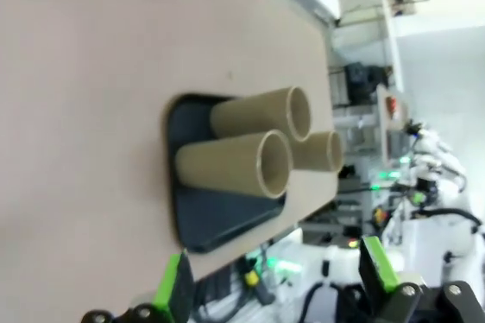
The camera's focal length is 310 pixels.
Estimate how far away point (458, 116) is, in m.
3.919
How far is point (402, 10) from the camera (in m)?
3.574
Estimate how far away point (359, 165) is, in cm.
257.3
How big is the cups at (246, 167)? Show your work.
Real span ≈ 16.7 cm
Edges: (179, 179), (292, 160)
Span in pixels = √((292 - 179)² + (179 - 160)²) = 115 px
